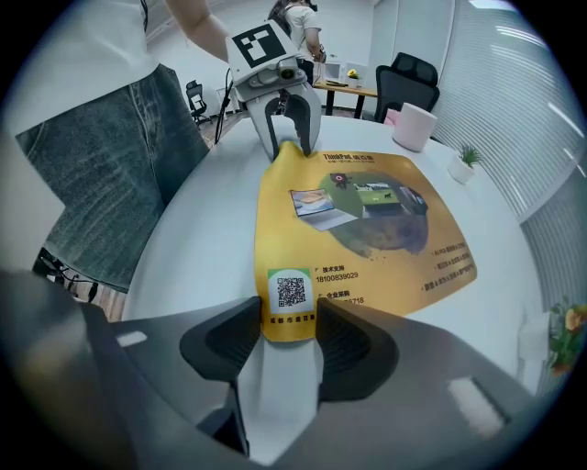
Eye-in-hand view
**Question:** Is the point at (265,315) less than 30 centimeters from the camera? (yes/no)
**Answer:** yes

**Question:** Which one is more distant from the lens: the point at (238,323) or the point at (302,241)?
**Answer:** the point at (302,241)

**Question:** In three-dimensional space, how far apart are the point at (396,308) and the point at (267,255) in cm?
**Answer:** approximately 12.9 centimeters

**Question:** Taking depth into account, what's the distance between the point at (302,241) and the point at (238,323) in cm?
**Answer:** approximately 8.8 centimeters

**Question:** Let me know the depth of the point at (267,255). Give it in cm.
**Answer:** approximately 13.0 centimeters

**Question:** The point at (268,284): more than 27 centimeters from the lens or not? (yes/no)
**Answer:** no

